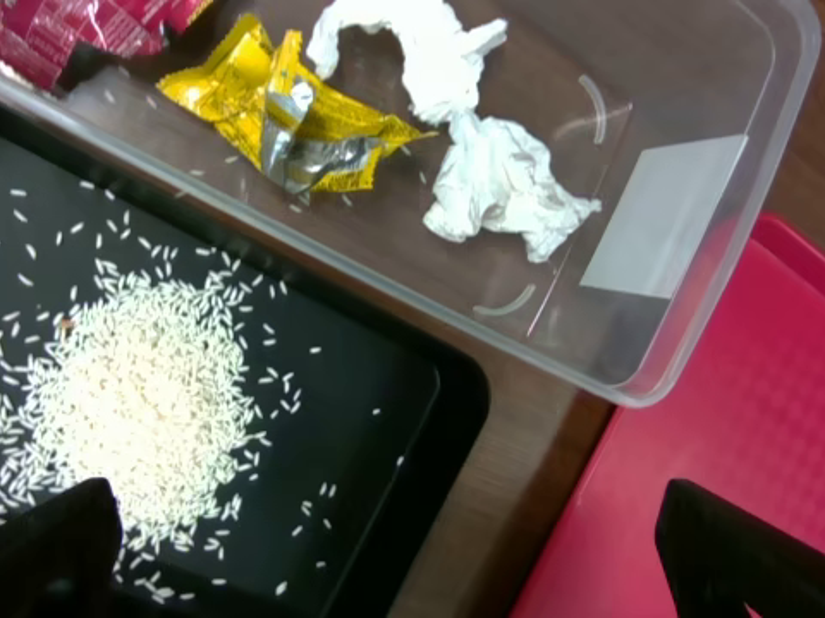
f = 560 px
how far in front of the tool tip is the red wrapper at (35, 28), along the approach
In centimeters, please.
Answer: Along the gripper's pointing direction, the red wrapper at (35, 28) lies ahead of the fingertips by 17.0 centimeters.
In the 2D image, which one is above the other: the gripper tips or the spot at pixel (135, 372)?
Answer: In the 2D image, the spot at pixel (135, 372) is above the gripper tips.
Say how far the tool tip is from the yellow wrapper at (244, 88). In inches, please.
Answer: Straight-line range from the fingertips to the yellow wrapper at (244, 88): 8.3 inches.
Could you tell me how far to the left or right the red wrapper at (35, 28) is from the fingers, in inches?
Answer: The side offset from the fingertips to the red wrapper at (35, 28) works out to 5.5 inches to the left.
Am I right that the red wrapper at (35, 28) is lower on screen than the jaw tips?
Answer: No.
